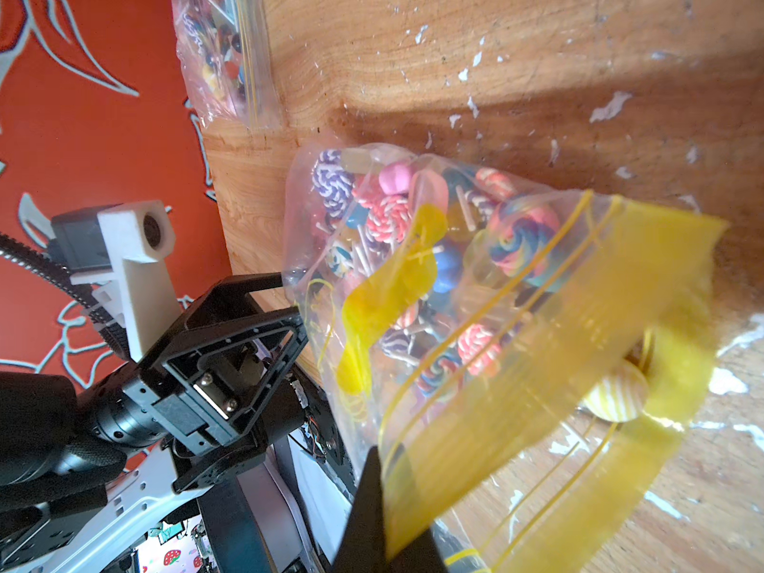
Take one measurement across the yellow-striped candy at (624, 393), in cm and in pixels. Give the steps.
Physical span ≈ 1.9 cm
Opposite edges: (600, 417), (643, 375)
Apparent span = √((643 - 600)² + (417 - 375)²) = 60 px
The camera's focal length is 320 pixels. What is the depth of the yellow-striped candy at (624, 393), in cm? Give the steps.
Distance = focal length × physical span / apparent span = 320 × 1.9 / 60 = 10.1 cm
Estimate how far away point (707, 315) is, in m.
0.099
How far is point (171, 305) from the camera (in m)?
0.207
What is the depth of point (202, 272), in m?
0.621
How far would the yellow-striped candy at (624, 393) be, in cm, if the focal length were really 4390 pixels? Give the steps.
Distance = focal length × physical span / apparent span = 4390 × 1.9 / 60 = 139.0 cm
